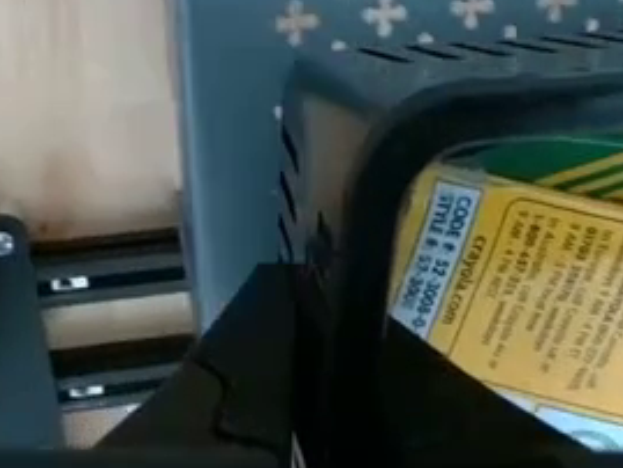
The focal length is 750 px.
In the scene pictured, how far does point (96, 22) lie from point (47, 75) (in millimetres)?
28

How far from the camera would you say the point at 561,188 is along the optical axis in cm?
12.1

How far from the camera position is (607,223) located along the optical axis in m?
0.124

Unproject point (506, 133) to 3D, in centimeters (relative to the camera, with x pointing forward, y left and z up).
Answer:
(7.8, -1.9, 1.0)

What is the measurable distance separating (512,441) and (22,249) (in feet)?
0.805

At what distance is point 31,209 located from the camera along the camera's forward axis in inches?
11.59

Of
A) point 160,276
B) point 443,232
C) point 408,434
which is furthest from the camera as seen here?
point 160,276

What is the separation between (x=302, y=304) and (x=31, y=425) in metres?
0.254

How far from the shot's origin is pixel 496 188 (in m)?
0.119

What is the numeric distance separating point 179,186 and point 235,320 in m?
0.229

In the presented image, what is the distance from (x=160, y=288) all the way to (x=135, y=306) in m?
0.015

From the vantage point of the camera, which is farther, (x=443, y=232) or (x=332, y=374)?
(x=443, y=232)

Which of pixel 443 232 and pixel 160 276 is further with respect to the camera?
pixel 160 276

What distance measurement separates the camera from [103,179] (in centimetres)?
29.7

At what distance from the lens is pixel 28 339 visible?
0.289 m

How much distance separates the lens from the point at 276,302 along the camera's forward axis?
0.092m

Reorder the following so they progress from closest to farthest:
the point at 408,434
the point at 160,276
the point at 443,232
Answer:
1. the point at 408,434
2. the point at 443,232
3. the point at 160,276

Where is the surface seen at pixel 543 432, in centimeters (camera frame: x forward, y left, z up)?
(6.6, -1.9, -1.6)

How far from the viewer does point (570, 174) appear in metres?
0.120

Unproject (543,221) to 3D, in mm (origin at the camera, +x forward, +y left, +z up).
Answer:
(122, -35, 2)

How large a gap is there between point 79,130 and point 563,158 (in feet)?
0.690

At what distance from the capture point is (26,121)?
27.6cm
